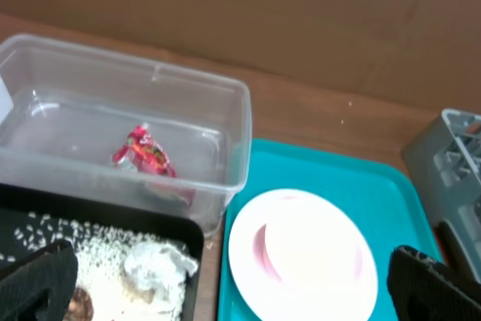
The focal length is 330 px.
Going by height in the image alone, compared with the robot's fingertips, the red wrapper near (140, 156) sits higher.
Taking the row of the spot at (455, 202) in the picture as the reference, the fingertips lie below it.
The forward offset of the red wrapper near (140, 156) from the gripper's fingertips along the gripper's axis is 30.6cm.
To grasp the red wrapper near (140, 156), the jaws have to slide left.
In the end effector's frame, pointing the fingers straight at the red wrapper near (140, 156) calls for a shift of 12.3cm left and 13.3cm down.
